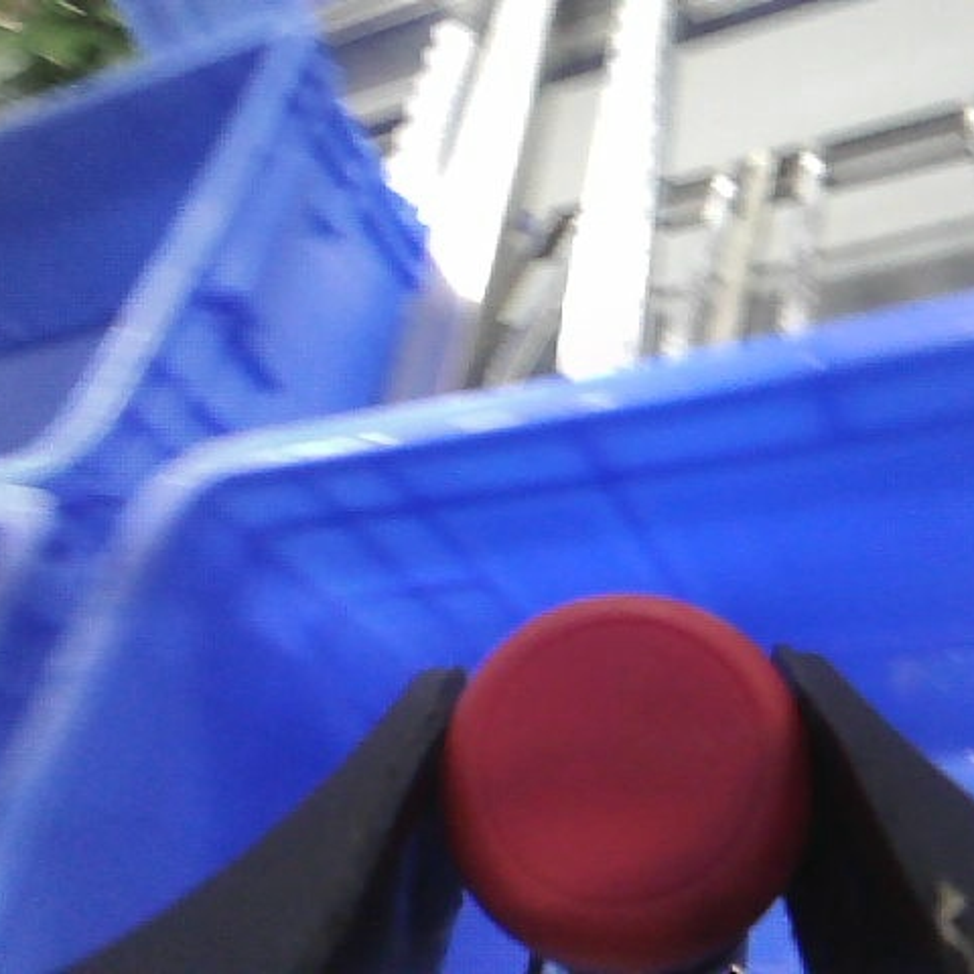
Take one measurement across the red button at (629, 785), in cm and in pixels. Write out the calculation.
Actual span: about 3.5 cm
Opposite edges: (445, 785), (806, 785)
Span in pixels = 806 - 445 = 361 px
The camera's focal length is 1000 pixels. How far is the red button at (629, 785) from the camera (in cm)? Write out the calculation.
Depth = focal length * actual span / span in pixels = 1000 * 3.5 / 361 = 9.7 cm
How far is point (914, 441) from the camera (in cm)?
27.9
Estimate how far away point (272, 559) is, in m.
0.346
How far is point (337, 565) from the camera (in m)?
0.355
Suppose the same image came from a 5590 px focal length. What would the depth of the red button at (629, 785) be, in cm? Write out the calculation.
Depth = focal length * actual span / span in pixels = 5590 * 3.5 / 361 = 54.2 cm
